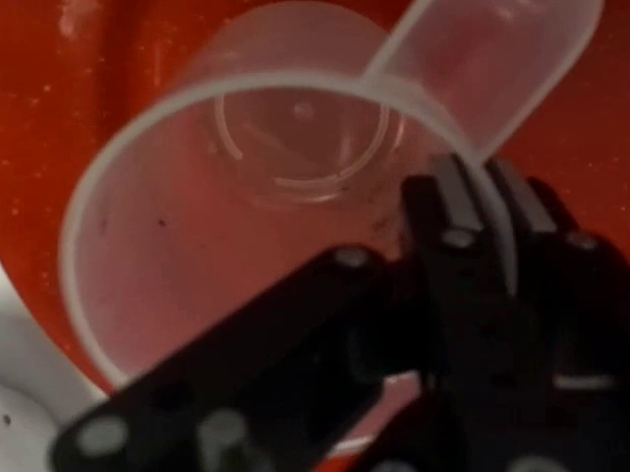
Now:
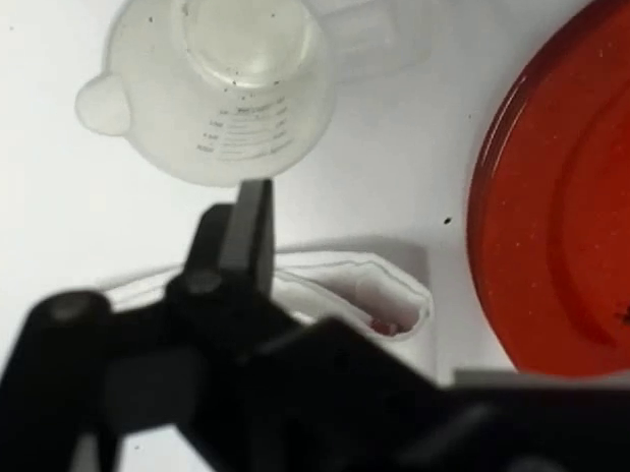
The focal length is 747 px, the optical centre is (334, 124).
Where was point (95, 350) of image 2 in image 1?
on the gripper
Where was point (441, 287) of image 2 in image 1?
hidden
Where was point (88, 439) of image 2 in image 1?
on the gripper
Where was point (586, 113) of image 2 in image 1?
[73, 36]
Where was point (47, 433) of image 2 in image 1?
on the gripper
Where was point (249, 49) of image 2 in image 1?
out of view
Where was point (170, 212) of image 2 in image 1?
out of view
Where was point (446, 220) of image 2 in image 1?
hidden
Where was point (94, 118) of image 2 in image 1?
out of view
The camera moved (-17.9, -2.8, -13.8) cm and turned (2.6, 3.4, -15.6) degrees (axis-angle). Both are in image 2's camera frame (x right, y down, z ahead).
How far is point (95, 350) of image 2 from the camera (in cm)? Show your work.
Same point in image 1: it moves with the camera, so can't triangulate
Depth by eye ≈ 9.9 cm
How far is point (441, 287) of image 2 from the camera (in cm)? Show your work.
Same point in image 1: hidden, so can't triangulate
Depth by eye ≈ 38.3 cm
